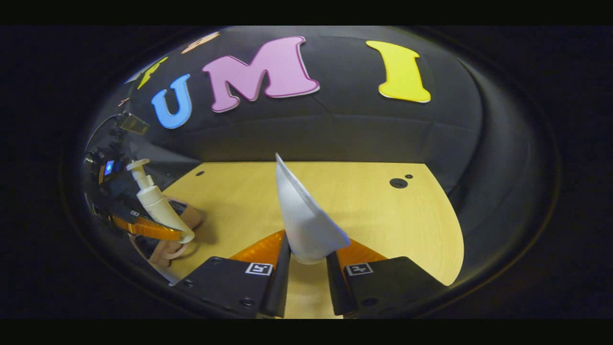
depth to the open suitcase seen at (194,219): 28.3 cm.
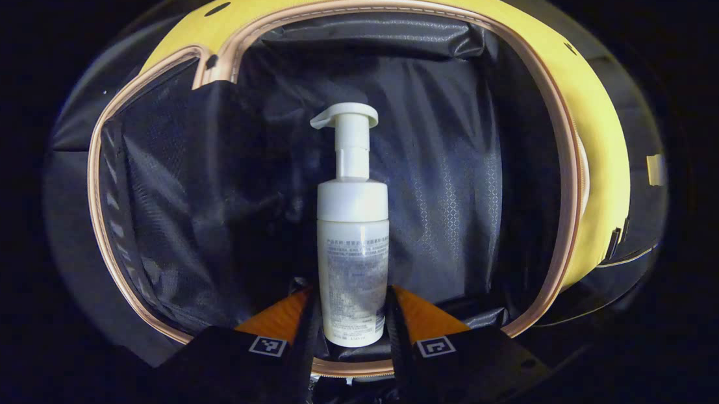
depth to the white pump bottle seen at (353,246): 10.8 cm.
